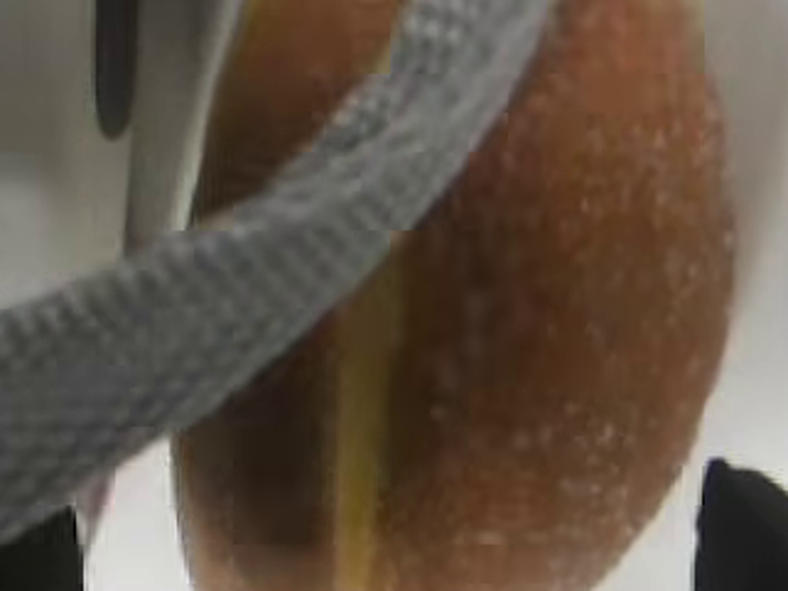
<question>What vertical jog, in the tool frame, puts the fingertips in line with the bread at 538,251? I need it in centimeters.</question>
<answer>up: 2.3 centimeters</answer>
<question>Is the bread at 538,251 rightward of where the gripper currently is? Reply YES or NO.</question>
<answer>YES</answer>
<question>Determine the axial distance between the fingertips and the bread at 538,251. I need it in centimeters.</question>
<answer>2.4 centimeters</answer>
